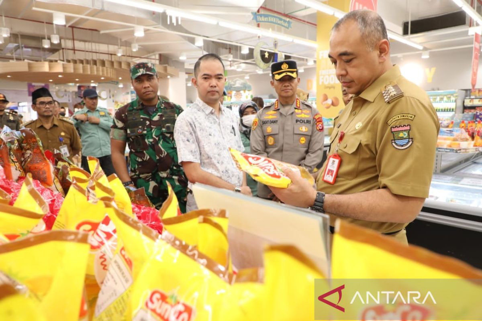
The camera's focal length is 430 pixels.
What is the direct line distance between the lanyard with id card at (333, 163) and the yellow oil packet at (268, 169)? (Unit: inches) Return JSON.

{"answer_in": 14.5}

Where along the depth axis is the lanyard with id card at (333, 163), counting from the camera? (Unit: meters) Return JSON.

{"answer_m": 1.474}

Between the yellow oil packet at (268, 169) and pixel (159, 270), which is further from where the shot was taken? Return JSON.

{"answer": "yellow oil packet at (268, 169)"}

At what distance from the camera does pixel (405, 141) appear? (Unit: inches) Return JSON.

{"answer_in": 48.3}

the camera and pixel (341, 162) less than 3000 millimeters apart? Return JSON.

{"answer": true}

